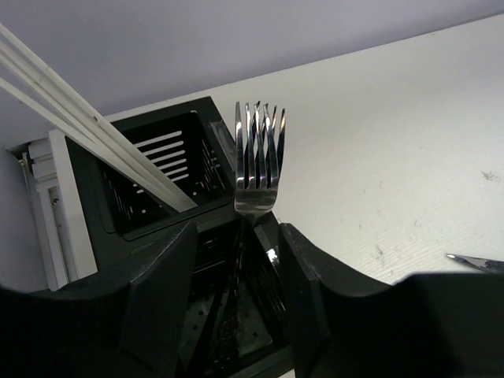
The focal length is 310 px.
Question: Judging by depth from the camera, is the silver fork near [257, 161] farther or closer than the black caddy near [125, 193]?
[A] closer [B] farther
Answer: A

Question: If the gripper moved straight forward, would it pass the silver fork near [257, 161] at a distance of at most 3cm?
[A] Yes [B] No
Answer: A

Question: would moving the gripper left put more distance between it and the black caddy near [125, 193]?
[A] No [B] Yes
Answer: A

